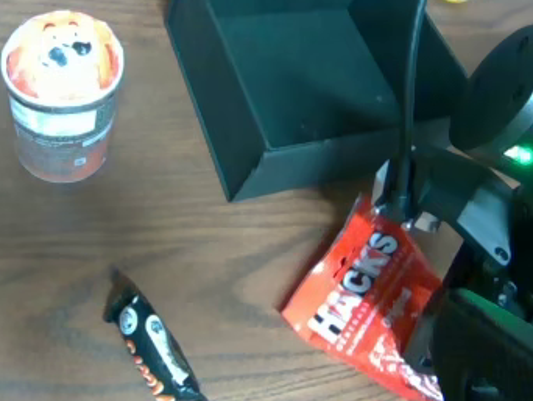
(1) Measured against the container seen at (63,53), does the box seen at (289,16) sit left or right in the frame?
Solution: Right
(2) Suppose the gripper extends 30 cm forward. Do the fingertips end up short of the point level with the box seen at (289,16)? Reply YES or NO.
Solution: YES
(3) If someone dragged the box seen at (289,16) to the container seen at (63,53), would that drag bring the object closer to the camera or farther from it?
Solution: Closer
